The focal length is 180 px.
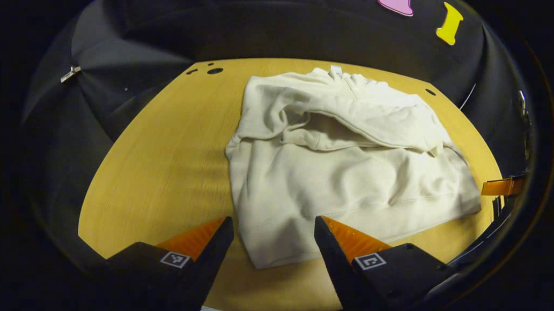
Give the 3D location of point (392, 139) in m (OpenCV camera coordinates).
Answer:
(0.169, -0.023, 0.209)

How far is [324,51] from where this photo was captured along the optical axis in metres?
0.48

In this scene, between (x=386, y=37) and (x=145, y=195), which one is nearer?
(x=145, y=195)

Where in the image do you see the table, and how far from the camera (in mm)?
[158,173], 221 mm

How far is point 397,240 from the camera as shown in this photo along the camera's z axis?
0.481ft

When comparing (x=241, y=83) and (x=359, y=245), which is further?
(x=241, y=83)

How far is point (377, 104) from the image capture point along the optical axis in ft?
1.03

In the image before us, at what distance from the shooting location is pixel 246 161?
0.23m

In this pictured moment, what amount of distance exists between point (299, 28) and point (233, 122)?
0.43 meters

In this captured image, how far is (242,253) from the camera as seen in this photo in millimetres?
156

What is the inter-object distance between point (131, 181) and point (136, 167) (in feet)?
0.10

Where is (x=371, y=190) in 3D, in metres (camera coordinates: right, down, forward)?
(0.118, 0.051, 0.187)

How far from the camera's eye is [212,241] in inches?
3.72

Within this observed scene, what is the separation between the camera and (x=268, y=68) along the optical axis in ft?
1.51

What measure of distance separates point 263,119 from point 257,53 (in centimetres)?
42.0

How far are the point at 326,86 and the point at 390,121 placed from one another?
20.0cm

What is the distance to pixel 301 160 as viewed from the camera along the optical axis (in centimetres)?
22.3

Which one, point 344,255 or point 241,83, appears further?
point 241,83
